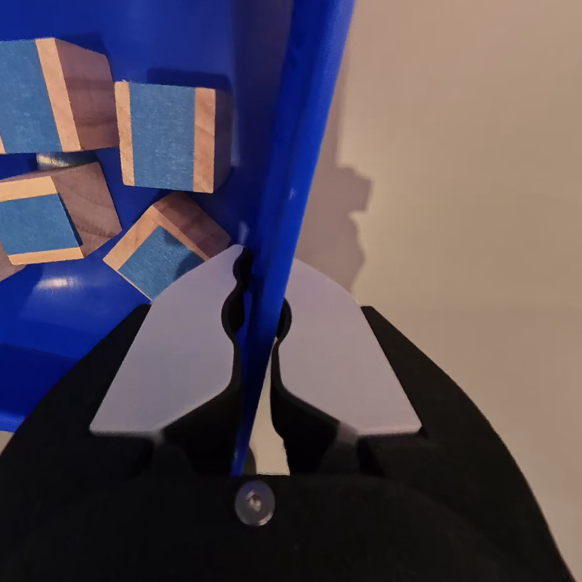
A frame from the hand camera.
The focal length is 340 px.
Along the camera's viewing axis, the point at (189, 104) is twelve centimetres out.
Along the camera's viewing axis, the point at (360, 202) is eighteen centimetres out.
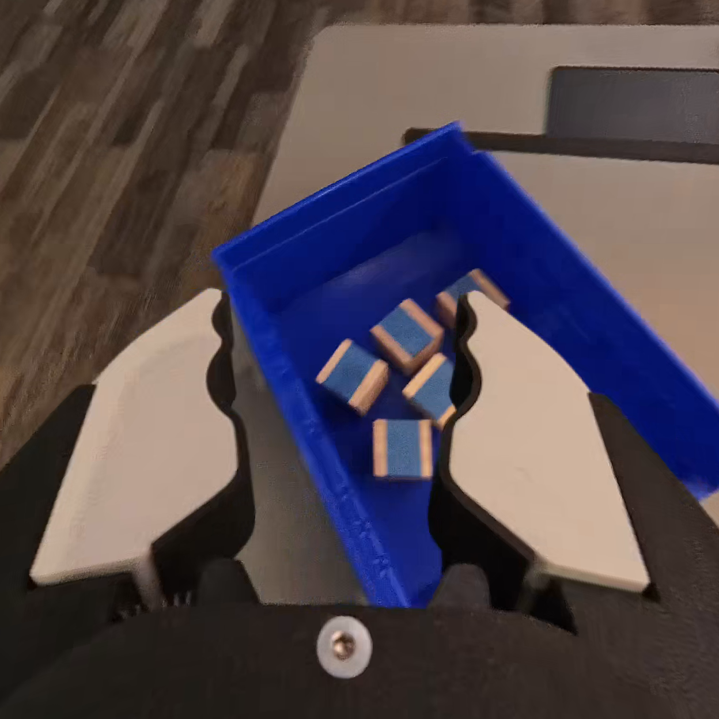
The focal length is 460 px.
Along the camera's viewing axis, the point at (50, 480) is seven centimetres out.
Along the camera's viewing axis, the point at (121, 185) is one hundred forty-seven centimetres out.
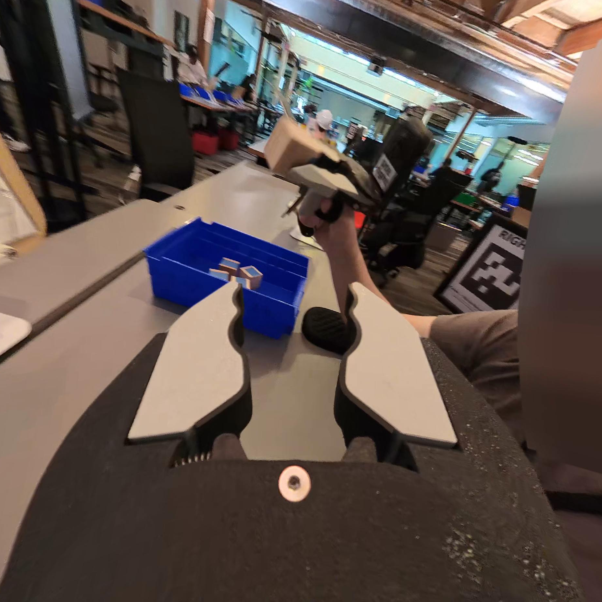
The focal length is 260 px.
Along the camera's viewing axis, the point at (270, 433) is thirty-eight centimetres out.
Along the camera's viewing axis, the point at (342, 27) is four hundred fifty-eight centimetres out.
